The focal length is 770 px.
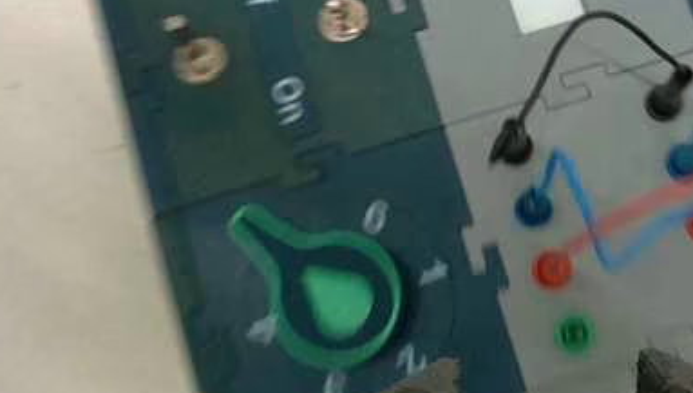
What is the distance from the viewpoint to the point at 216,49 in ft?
0.963

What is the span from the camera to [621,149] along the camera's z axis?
0.259m

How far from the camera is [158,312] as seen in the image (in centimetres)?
37.3

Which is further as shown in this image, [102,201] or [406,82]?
[102,201]

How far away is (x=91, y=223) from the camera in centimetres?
38.6

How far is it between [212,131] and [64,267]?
0.137 meters

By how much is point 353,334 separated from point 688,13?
0.164m

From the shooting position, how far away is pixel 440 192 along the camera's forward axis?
27.0 centimetres

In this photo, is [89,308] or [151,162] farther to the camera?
[89,308]

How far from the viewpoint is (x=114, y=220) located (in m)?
0.384

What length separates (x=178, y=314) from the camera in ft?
0.921

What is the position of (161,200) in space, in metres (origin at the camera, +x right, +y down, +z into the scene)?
(-0.062, 0.002, 0.290)

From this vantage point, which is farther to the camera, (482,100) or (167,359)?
(167,359)

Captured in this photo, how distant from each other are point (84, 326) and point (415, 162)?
0.191 metres

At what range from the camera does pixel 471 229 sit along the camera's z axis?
0.870 feet

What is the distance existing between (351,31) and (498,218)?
8.5 centimetres

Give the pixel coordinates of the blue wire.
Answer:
(581, 198)

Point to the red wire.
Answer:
(636,214)

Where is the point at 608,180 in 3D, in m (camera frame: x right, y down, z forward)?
(0.092, -0.006, 0.259)
